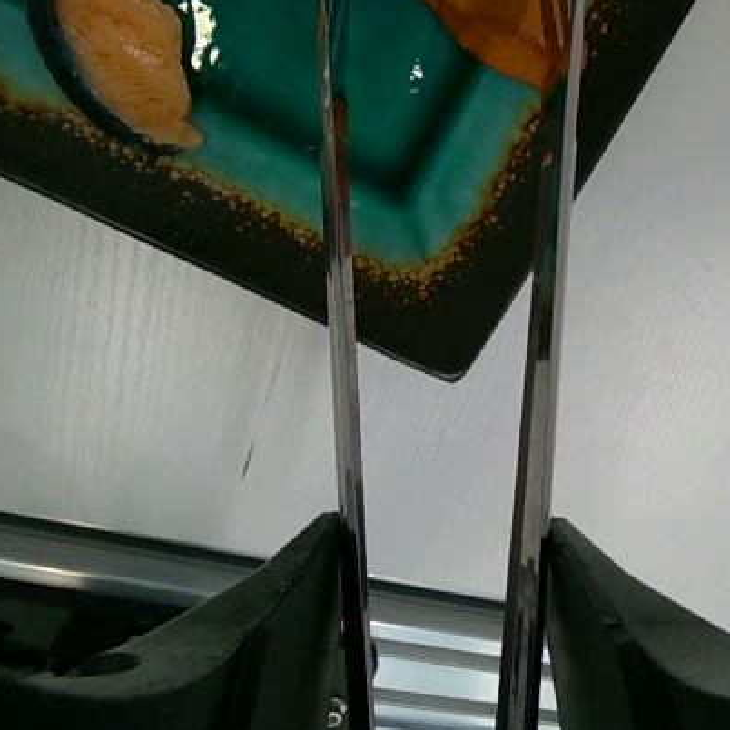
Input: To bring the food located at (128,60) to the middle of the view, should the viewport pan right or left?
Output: left
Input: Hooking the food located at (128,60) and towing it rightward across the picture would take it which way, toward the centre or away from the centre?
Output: toward the centre
